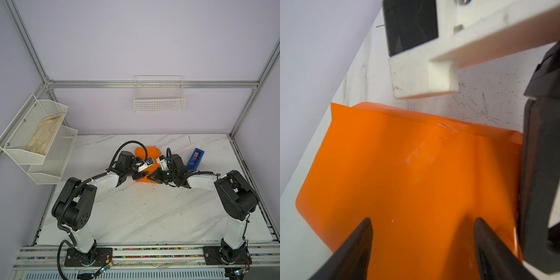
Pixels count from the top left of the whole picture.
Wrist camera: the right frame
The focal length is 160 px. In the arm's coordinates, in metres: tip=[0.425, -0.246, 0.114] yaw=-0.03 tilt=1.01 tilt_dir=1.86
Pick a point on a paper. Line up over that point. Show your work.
Paper: pixel (410, 170)
Going straight down, the gripper lands at: (432, 228)
Offset right in the image ≈ -0.015 m
Offset up in the image ≈ 0.039 m
Image right, in the arm's axes = (cos(yaw), sin(yaw)) = (cos(-0.03), sin(-0.03)) = (1.000, -0.030)
Image up, in the arm's axes = (-sin(yaw), cos(yaw)) = (0.030, 1.000)
Move = offset right × image right + offset up × image up = -0.015 × (1.000, -0.030) + 0.039 × (0.030, 1.000) = (-0.014, 0.039) m
Goal = tip + move = (0.425, -0.246) + (-0.014, 0.039) = (0.411, -0.207) m
Distance to move = √((-0.014)² + 0.039²) = 0.041 m
Lined up to begin with (within 0.02 m)? 0.041 ≥ 0.02, so no
